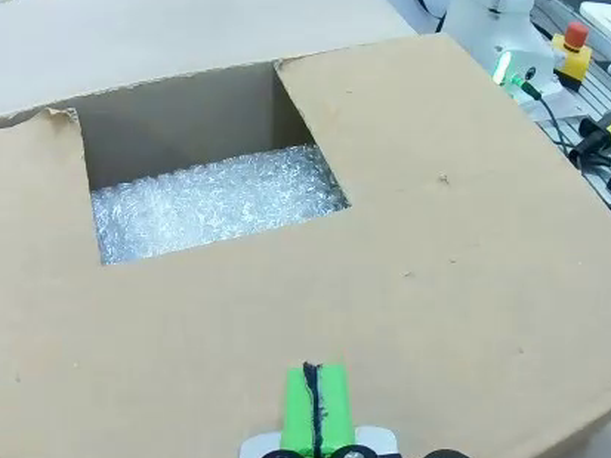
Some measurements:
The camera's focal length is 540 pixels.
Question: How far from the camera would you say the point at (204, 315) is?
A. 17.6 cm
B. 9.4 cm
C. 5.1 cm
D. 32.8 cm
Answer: A.

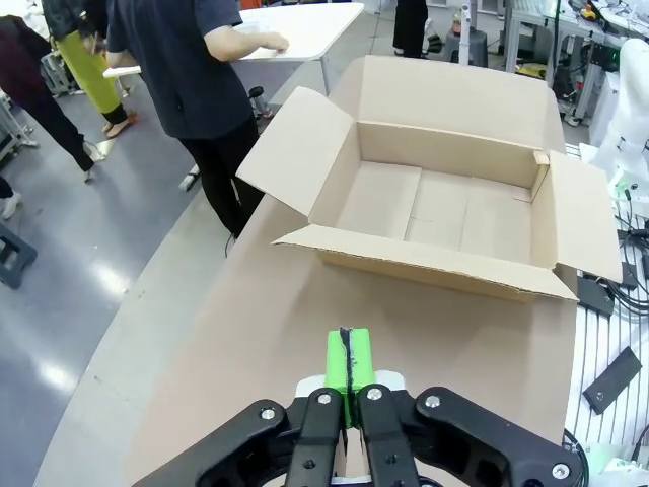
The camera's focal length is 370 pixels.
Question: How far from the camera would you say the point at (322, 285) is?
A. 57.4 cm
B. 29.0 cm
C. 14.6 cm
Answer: A.

